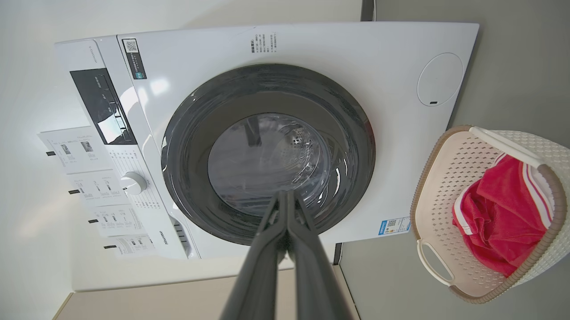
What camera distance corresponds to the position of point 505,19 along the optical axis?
0.42 meters

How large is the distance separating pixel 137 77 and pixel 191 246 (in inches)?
20.89

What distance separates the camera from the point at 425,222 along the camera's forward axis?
52.1 cm

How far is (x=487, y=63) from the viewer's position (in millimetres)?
467

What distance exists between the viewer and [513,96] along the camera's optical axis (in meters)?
0.42

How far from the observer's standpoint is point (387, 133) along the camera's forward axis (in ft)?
1.80

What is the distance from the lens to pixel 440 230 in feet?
1.68

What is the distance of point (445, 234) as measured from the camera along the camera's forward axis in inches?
19.97

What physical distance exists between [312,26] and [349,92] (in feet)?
0.51

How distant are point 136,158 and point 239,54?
0.38m

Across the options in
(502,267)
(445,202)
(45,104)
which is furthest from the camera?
(45,104)

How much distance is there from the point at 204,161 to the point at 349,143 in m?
0.36

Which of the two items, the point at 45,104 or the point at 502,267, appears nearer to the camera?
the point at 502,267

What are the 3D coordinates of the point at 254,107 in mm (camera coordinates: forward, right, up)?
(477, -64, 152)

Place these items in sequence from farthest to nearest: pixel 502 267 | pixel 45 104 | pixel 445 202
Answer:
1. pixel 45 104
2. pixel 445 202
3. pixel 502 267

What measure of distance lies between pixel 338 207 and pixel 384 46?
0.40 metres

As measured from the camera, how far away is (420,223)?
52.6 cm

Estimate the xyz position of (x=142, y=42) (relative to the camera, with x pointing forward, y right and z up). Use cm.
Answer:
(44.5, -29.1, 27.8)

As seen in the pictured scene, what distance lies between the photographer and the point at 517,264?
33.3 centimetres

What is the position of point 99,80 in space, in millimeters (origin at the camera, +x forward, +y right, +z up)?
(483, -414, 218)

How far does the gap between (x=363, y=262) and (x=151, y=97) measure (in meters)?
1.28

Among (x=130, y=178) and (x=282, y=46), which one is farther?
(x=130, y=178)
